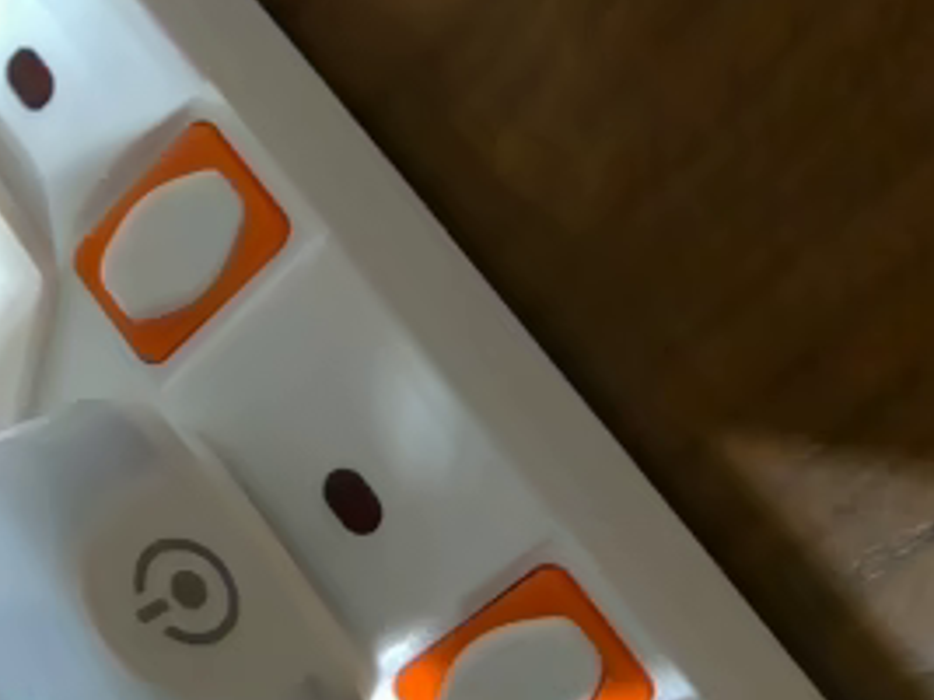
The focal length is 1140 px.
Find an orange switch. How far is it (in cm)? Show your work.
Location: (194, 229)
Endpoints: (131, 194), (230, 297)
Size in pixels = sqrt((230 - 131)^2 + (297 - 194)^2) = 143 px
True size: about 1.4 cm
Distance = focal length * true size / size in pixels = 1140 * 1.4 / 143 = 11.2 cm
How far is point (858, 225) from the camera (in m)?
0.097
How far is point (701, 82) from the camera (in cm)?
10.1
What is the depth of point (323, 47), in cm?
12.2
